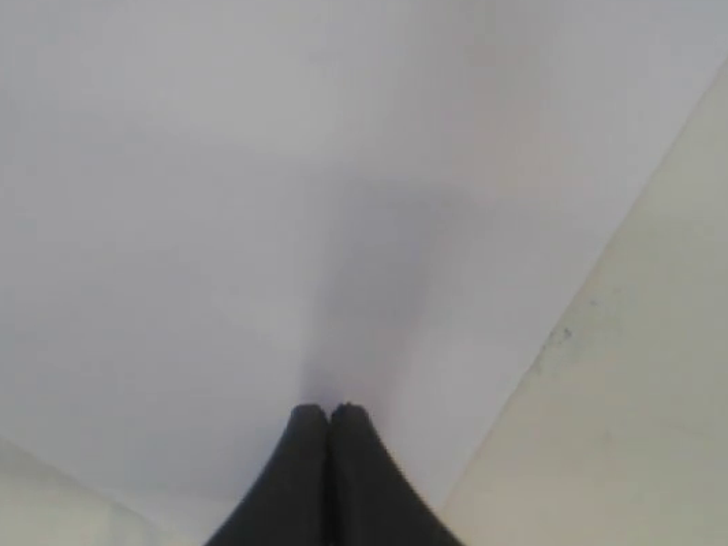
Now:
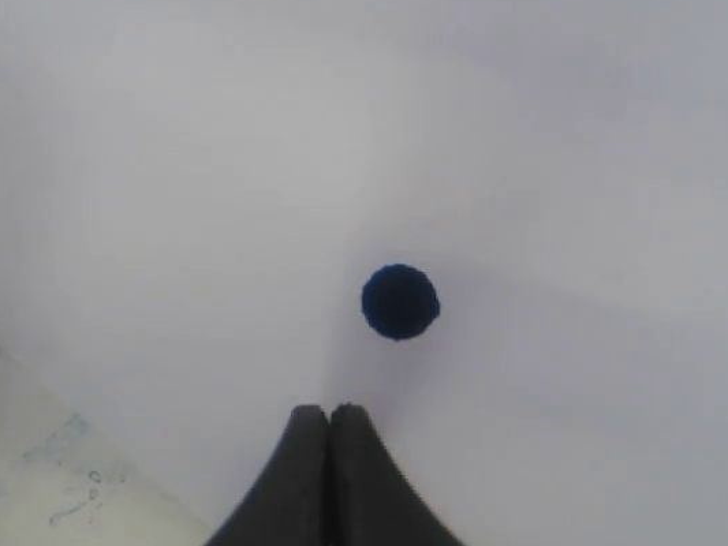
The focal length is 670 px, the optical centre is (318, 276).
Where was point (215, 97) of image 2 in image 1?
out of view
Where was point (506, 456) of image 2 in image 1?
[217, 259]
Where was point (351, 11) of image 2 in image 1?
out of view
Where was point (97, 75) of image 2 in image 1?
out of view
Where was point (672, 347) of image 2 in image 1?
[380, 133]
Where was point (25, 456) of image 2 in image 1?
out of view
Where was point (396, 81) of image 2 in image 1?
out of view
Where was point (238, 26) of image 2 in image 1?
out of view
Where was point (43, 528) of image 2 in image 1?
out of view
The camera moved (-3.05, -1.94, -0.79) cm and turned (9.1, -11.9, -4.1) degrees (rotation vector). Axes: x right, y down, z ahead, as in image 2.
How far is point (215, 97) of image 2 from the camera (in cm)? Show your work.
Match in image 1: out of view, so can't triangulate
Depth by eye ≈ 15.0 cm
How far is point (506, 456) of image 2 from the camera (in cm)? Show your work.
Match in image 1: (217, 259)
Lens distortion: small
Without the rotation = (217, 259) rotated by (-9.1, 11.9, 4.1) degrees = (355, 364)
Parallax in x = 355 − 506 = -151 px
Pixels from centre = 355 − 318 = 37 px
Depth = (focal length × move right − pixels from centre × move ahead) / parallax = (670 × (-3.05) − 37 × (-0.79)) / (-151) = (-2043.5 − (-29.23)) / (-151) = -2014.27 / (-151) = 13.3 cm
